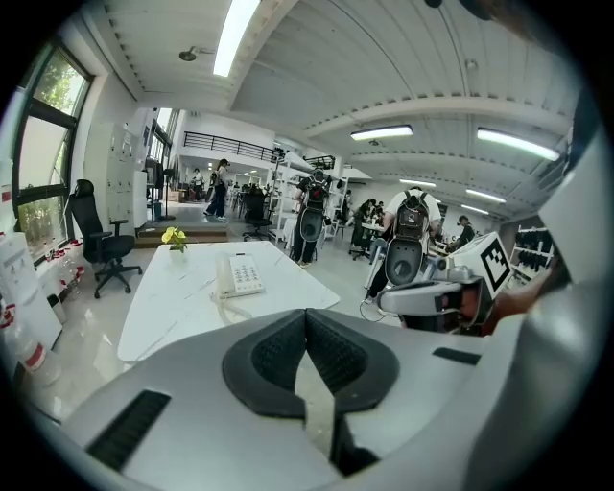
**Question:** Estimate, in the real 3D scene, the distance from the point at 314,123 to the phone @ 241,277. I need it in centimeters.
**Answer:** 378.4

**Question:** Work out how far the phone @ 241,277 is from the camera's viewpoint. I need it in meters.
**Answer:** 0.499

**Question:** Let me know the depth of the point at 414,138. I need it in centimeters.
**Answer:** 223.0

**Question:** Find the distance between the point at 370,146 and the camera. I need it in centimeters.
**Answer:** 330.1

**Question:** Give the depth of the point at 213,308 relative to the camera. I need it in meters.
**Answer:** 0.374

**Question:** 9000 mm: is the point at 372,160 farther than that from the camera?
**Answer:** Nope.

